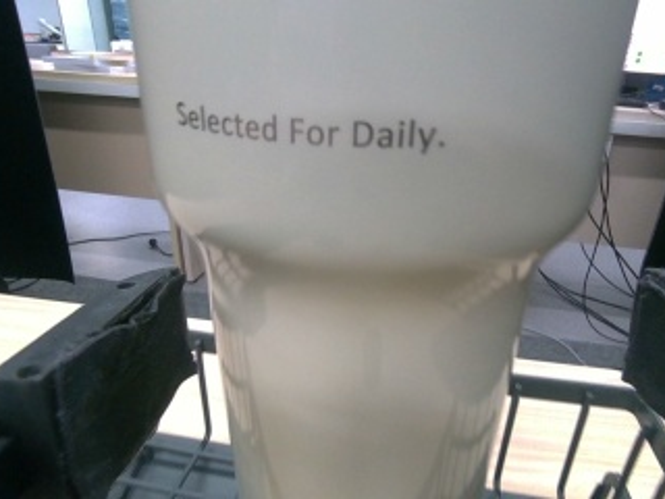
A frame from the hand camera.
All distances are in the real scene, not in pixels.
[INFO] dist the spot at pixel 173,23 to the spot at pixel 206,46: 0.7 centimetres.
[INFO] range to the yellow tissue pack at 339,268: Yellow tissue pack not found.
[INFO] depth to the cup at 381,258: 7.1 centimetres.
